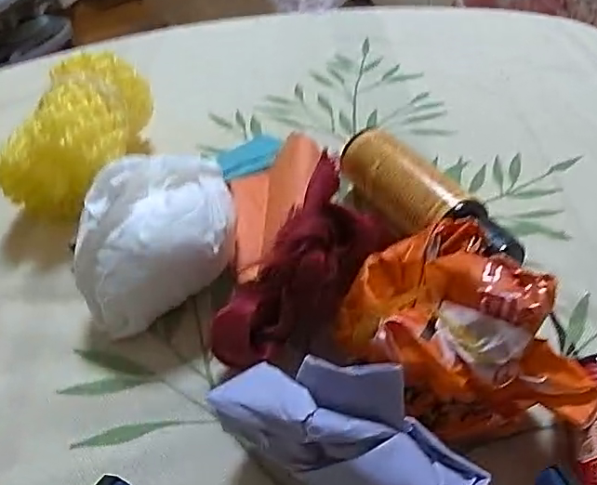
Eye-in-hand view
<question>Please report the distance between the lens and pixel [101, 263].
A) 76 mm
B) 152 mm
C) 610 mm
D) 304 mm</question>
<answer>B) 152 mm</answer>
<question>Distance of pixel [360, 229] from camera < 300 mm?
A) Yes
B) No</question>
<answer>A) Yes</answer>
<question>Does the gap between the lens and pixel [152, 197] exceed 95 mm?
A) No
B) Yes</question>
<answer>B) Yes</answer>
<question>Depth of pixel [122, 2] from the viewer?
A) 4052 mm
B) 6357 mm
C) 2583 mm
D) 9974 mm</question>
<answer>C) 2583 mm</answer>
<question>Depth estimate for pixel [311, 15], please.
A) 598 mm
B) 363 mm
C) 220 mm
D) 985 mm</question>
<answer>B) 363 mm</answer>
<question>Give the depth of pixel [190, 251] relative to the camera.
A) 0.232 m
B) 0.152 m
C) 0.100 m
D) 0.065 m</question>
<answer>B) 0.152 m</answer>
